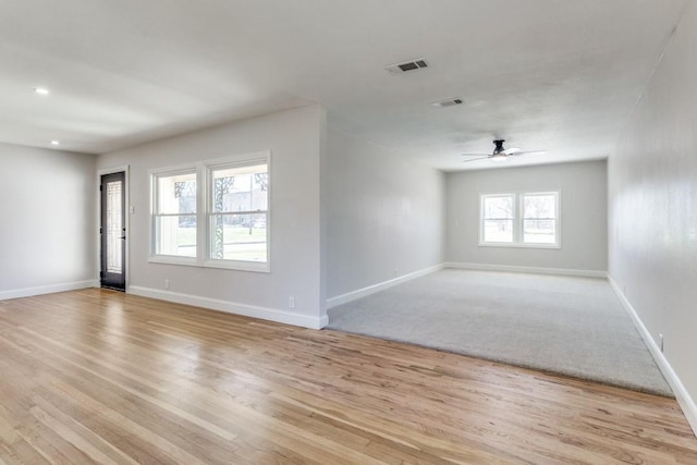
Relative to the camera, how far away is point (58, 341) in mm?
3680

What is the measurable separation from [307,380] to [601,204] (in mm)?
7972

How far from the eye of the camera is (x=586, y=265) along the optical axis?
8016mm

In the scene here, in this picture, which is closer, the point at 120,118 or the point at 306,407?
the point at 306,407

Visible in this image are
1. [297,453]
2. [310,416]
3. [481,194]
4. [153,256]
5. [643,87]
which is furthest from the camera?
[481,194]

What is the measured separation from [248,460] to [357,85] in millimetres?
3213

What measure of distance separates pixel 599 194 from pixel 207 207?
8044 mm

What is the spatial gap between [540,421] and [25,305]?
677cm

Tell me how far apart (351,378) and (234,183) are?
3.31 meters

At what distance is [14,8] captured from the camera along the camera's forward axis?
2271 millimetres

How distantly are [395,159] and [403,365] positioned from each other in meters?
4.69

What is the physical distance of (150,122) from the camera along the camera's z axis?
477cm

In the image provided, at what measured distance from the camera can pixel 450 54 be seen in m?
2.92

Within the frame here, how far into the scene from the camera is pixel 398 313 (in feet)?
15.8

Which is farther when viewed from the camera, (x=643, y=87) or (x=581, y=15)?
(x=643, y=87)

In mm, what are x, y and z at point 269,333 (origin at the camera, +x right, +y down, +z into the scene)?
(-880, 1129, 3975)

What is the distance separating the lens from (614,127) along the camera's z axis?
509 centimetres

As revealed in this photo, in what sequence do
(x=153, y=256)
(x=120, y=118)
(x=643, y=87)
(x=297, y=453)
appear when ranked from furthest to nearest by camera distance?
1. (x=153, y=256)
2. (x=120, y=118)
3. (x=643, y=87)
4. (x=297, y=453)

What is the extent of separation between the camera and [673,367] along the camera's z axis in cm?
261

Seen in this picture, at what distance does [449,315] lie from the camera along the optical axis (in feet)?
15.4

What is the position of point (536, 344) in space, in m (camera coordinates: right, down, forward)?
(1.88, 1.12, 3.56)

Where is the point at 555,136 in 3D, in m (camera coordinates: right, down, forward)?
(3.29, -1.52, 5.65)

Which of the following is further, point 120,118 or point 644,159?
point 120,118
